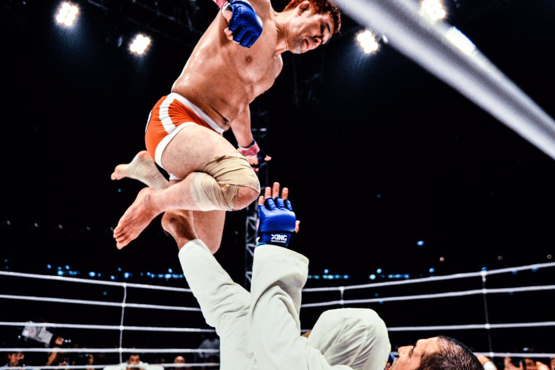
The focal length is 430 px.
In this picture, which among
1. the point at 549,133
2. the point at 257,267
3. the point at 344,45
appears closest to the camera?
the point at 257,267

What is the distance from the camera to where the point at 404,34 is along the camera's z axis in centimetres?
524

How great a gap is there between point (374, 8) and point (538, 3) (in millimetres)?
1849

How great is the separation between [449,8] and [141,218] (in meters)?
4.41

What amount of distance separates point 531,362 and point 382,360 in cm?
331

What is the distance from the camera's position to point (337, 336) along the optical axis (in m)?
0.89

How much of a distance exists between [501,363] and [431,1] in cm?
445

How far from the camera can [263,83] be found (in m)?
1.70

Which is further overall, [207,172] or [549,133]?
[549,133]

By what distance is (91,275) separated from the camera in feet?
18.5

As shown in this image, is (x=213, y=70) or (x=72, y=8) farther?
(x=72, y=8)

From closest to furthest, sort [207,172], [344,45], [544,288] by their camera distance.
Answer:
[207,172], [544,288], [344,45]

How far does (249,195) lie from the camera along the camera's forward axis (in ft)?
4.33

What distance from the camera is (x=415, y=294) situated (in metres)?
6.46

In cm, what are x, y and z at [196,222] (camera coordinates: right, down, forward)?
(-31, 14, 161)

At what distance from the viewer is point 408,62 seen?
596 cm

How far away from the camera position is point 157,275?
6.16m

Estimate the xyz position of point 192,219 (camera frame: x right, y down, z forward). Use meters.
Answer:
(-0.30, 0.12, 1.52)

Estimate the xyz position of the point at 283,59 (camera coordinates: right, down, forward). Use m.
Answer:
(0.10, -1.89, 6.48)

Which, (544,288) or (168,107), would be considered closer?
(168,107)

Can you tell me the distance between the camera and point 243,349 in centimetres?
93

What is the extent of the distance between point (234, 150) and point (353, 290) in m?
6.72

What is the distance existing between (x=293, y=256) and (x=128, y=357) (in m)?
5.65
